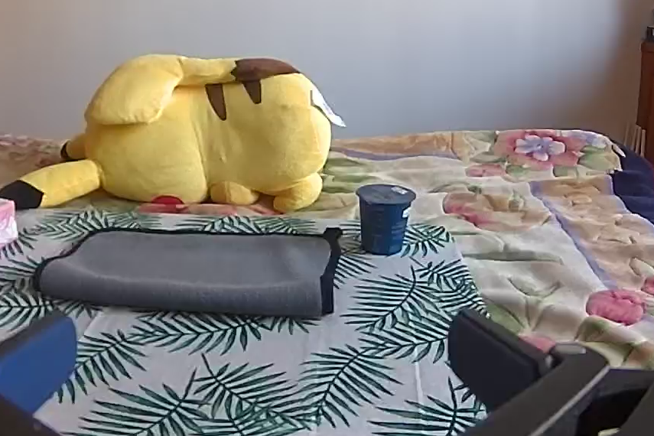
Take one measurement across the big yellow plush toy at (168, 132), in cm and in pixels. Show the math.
Actual size ~ 20.9 cm
Endpoints: (168, 195), (170, 55)
Size in pixels = sqrt((170 - 168)**2 + (195 - 55)**2) = 140 px
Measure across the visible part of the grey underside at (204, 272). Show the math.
Actual size ~ 26.9 cm
Endpoints: (43, 267), (321, 276)
Size in pixels = sqrt((321 - 43)**2 + (276 - 267)**2) = 278 px
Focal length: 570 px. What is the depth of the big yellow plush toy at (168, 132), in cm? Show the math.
Distance from the camera = focal length * actual size / size in pixels = 570 * 20.9 / 140 = 85.1 cm
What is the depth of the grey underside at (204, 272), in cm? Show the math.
Distance from the camera = focal length * actual size / size in pixels = 570 * 26.9 / 278 = 55.2 cm
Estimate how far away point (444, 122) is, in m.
1.745
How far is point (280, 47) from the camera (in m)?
1.747
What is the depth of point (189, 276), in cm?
54.0
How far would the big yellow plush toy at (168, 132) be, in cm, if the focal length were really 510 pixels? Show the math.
Distance from the camera = focal length * actual size / size in pixels = 510 * 20.9 / 140 = 76.1 cm
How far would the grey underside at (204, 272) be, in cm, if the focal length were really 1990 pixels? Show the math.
Distance from the camera = focal length * actual size / size in pixels = 1990 * 26.9 / 278 = 192.6 cm
